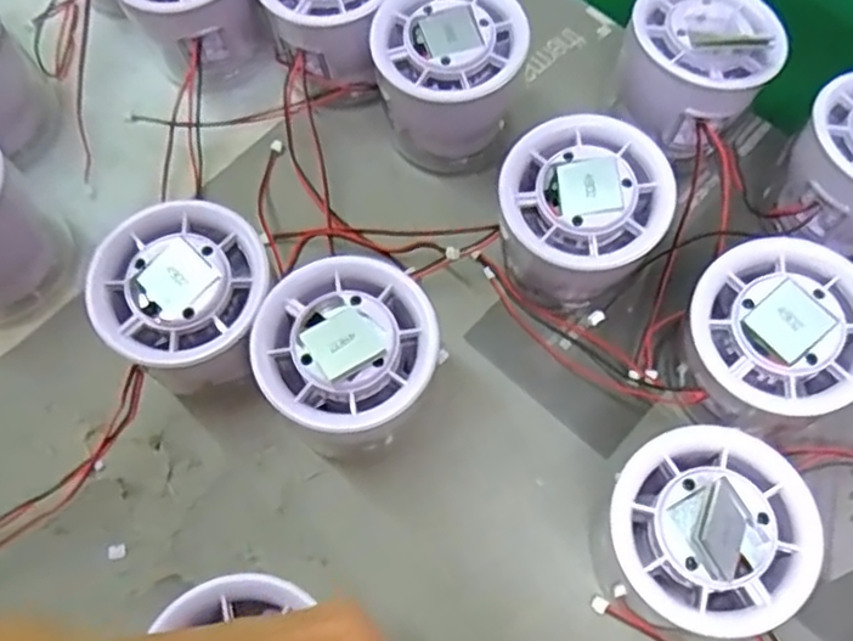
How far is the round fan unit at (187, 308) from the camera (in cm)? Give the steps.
Endpoints: (177, 200), (177, 395)
Actual span ≈ 6.9 cm
Span in pixels = 395 - 200 = 195 px
Focal length ≈ 770 px
Depth = focal length · actual span / span in pixels = 770 · 6.9 / 195 = 27.2 cm
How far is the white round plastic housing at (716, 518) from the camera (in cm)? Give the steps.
Endpoints: (608, 531), (823, 531)
Actual span ≈ 6.8 cm
Span in pixels = 823 - 608 = 215 px
Depth = focal length · actual span / span in pixels = 770 · 6.8 / 215 = 24.4 cm
